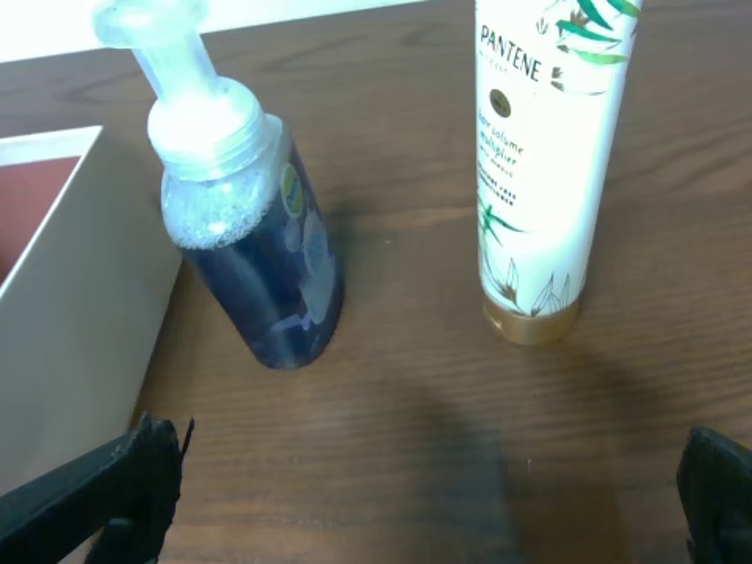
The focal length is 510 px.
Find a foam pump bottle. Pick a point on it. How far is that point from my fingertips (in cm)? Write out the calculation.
Where the fingertips would meet: pixel (426, 466), depth ≈ 9.5 cm
Foam pump bottle: pixel (238, 204), depth ≈ 18.9 cm
Forward = object depth - fingertip depth = 18.9 - 9.5 = 9.4 cm
Right of the fingertips ≈ -7.0 cm
Down from the fingertips ≈ -6.3 cm
Straight-line distance = √(forward² + right² + down²) = √(9.4² + (-7.0)² + (-6.3)²) = 13.3 cm
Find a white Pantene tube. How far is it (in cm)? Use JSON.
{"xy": [552, 49], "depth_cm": 13.9}
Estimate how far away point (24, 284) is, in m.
0.184
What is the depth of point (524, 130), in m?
0.161
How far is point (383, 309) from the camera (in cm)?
27.5
